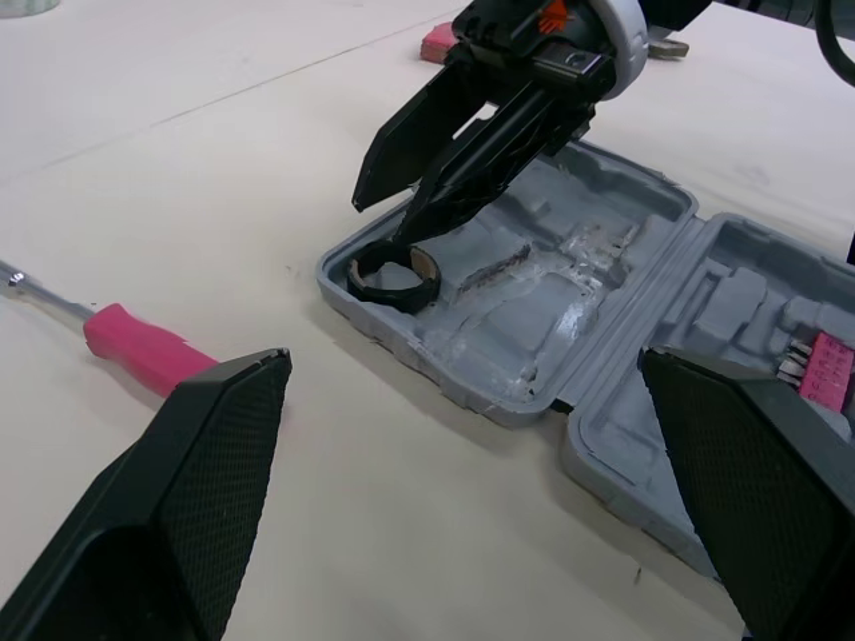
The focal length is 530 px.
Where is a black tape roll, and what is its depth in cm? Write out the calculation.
Position in the image: (381, 253)
Endpoints: (350, 263), (439, 288)
Apparent size = √((439 − 350)² + (288 − 263)²) = 92 px
Actual size ≈ 4.3 cm
Distance from the camera = focal length × actual size ÷ apparent size = 530 × 4.3 ÷ 92 = 24.8 cm
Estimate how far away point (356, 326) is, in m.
0.235
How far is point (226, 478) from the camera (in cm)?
7.3
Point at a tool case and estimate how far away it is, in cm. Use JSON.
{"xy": [592, 263], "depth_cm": 27.5}
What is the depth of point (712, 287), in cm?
26.0
